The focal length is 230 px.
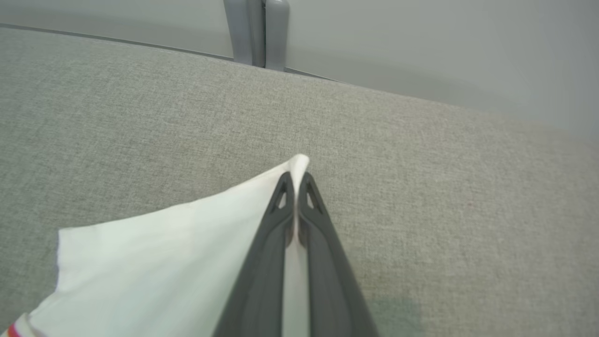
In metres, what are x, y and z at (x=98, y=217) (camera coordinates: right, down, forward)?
(-0.104, 0.028, 0.116)

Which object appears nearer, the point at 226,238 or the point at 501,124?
the point at 226,238

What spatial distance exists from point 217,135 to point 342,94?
99 millimetres

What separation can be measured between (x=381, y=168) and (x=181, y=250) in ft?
0.41

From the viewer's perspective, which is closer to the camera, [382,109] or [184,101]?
[184,101]

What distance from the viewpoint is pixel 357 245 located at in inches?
5.03

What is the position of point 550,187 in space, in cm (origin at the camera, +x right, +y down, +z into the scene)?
(19.0, 1.7, 16.2)

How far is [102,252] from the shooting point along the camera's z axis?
11.0 cm

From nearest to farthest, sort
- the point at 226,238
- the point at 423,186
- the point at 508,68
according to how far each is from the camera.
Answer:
the point at 226,238, the point at 423,186, the point at 508,68

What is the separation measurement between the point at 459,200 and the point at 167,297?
178mm

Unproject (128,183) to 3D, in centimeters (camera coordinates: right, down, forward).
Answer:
(-9.4, 1.0, 12.5)

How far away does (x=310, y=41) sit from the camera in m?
0.43

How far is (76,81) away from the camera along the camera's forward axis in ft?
0.49

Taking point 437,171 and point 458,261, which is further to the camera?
point 437,171

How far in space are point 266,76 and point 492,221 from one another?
0.19 meters

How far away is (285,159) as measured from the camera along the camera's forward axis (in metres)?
0.14

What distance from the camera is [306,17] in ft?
1.26

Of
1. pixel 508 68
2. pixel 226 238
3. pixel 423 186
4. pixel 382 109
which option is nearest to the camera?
pixel 226 238

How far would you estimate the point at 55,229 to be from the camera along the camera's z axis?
11.1cm

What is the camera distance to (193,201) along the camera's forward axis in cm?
12.6

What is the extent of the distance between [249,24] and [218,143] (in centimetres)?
35.5

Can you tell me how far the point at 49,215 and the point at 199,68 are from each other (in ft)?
0.42

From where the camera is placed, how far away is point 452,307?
0.399ft
